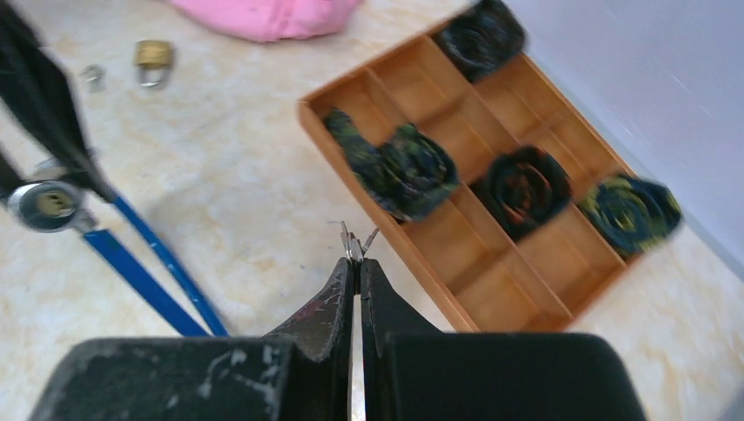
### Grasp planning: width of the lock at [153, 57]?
Side to side, the width of the lock at [153, 57] is about 0.040 meters.

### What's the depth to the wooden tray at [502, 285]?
From the viewpoint of this photo, the wooden tray at [502, 285] is 0.412 meters away.

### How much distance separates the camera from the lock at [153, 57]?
The distance from the camera to the lock at [153, 57] is 0.433 meters.

